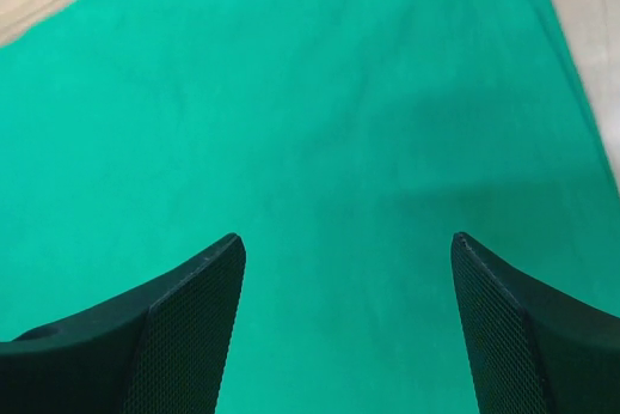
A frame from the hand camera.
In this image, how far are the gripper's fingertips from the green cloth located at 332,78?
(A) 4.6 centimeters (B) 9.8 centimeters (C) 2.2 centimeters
B
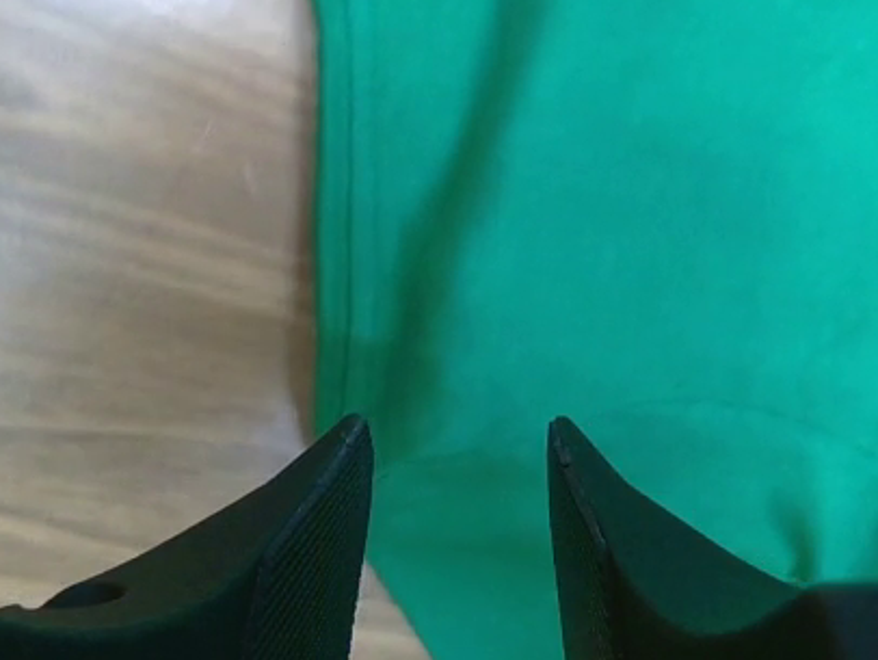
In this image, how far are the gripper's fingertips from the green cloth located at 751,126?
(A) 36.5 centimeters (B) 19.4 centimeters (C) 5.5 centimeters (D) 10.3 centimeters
D
